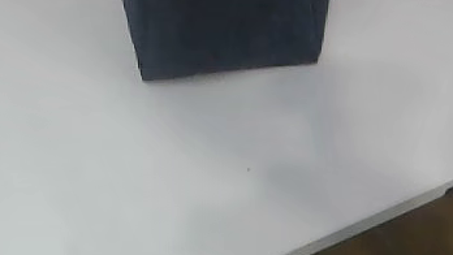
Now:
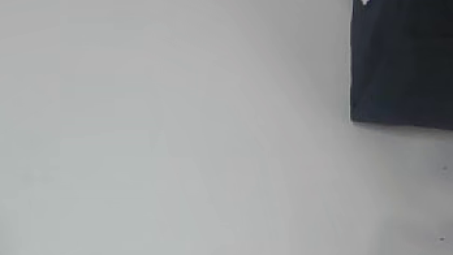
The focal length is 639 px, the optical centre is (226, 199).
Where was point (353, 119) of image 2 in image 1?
[145, 79]
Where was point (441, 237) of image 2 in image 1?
[251, 169]
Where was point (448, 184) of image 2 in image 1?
[245, 120]
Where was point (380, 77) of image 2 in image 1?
[156, 35]
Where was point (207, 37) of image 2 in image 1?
out of view
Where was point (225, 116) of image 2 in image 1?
[19, 108]
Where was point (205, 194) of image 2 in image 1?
[18, 190]
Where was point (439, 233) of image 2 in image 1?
[248, 166]
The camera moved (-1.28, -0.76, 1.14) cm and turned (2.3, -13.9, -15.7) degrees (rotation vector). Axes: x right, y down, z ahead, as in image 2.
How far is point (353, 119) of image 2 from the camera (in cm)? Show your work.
Same point in image 1: (145, 79)
Lens distortion: small
Corrected for the turn = (145, 79) rotated by (-2.3, 13.9, 15.7) degrees = (331, 109)
Shift in x = 331 - 353 = -22 px
Pixels from centre = 331 - 226 = 105 px
Depth = (focal length * move right - pixels from centre * move ahead) / shift = (639 * (-1.28) - 105 * 1.14) / (-22) = (-817.92 - 119.7) / (-22) = -937.62 / (-22) = 42.6 cm
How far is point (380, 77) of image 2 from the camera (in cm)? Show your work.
Same point in image 1: (156, 35)
Lens distortion: small
Corrected for the turn = (156, 35) rotated by (-2.3, 13.9, 15.7) degrees = (354, 69)
Shift in x = 354 - 380 = -26 px
Pixels from centre = 354 - 226 = 128 px
Depth = (focal length * move right - pixels from centre * move ahead) / shift = (639 * (-1.28) - 128 * 1.14) / (-26) = (-817.92 - 145.92) / (-26) = -963.84 / (-26) = 37.1 cm
